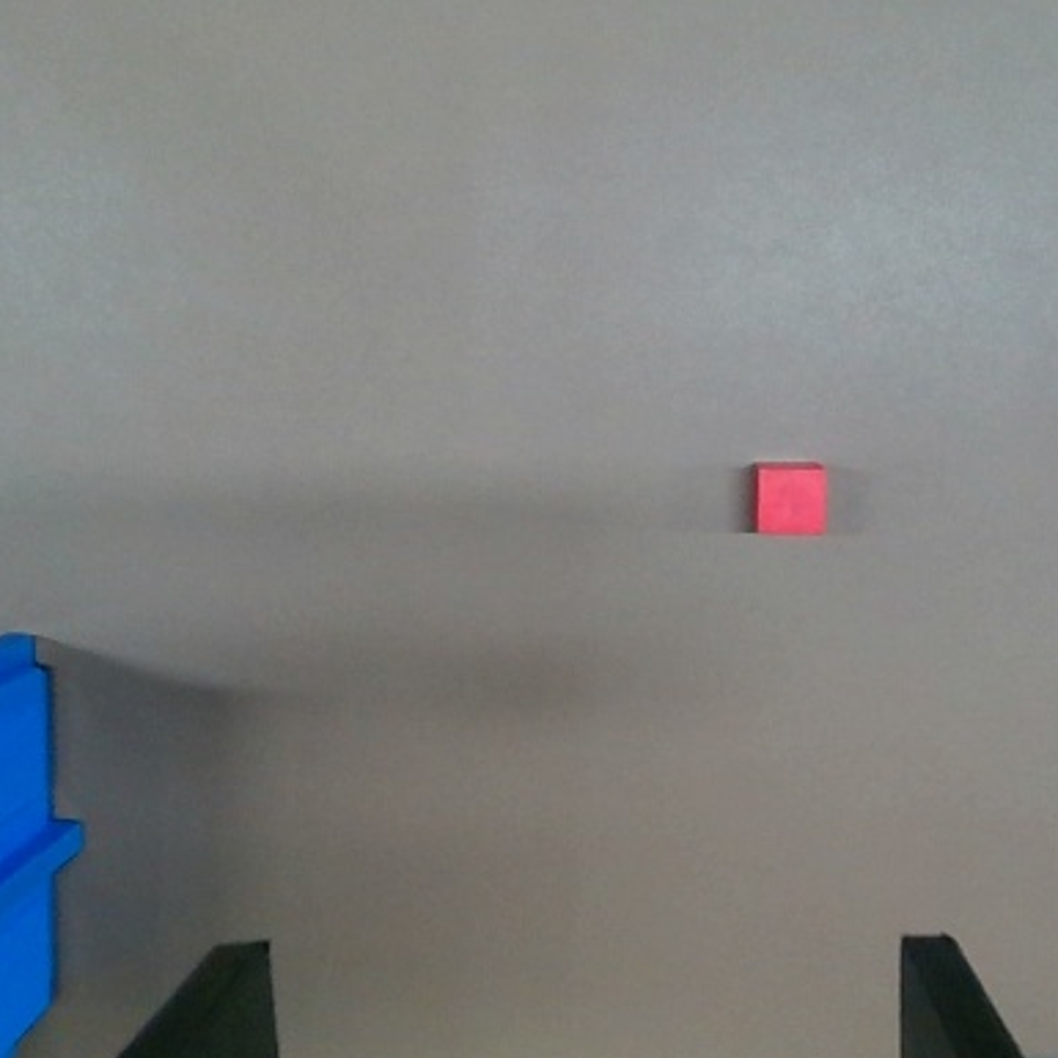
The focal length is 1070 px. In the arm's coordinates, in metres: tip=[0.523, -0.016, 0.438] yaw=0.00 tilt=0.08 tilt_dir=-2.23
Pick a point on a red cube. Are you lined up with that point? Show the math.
Red cube: pixel (790, 485)
Spot straight below the gripper: (671, 534)
Gap right in the picture ≈ 0.063 m
Gap up in the picture ≈ 0.031 m
Picture right, in the arm's axes = (cos(yaw), sin(yaw)) = (cos(0.00), sin(0.00)) = (1.000, 0.000)
Picture up, in the arm's axes = (-sin(yaw), cos(yaw)) = (0.000, 1.000)
Move = gap right * picture right + gap up * picture up = 0.063 * (1.000, 0.000) + 0.031 * (0.000, 1.000) = (0.063, 0.031) m
New position = tip + move = (0.523, -0.016) + (0.063, 0.031) = (0.586, 0.015) m
Length of the move = sqrt(0.063^2 + 0.031^2) = 0.070 m
Lined up (within 0.02 m)? 0.070 >= 0.02, so no
